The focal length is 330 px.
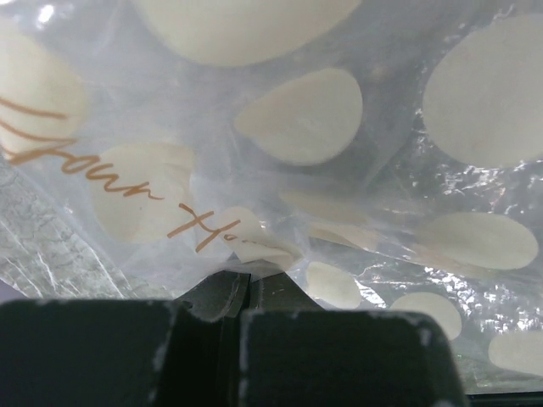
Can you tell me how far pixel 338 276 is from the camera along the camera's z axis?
7.47 inches

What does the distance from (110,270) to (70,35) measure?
14.2 centimetres

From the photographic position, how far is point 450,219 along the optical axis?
0.16 metres

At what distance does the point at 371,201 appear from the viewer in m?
0.16

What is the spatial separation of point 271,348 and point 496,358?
0.847 feet

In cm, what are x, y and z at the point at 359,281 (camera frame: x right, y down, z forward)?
(5.1, 4.3, 19.0)

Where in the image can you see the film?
[305, 127]

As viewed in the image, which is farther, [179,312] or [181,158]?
[181,158]

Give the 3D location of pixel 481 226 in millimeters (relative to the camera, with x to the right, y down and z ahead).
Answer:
(99, 10, 155)

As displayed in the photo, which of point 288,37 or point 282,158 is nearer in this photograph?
point 288,37

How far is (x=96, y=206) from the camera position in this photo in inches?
6.92

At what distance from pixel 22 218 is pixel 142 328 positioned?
21.1 centimetres

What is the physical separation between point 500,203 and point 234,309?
13.5cm

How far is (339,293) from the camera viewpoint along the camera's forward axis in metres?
0.20

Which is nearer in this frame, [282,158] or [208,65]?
[208,65]

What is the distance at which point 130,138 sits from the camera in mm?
152

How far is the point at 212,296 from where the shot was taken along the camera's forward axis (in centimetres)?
8.2

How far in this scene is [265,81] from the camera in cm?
12.8
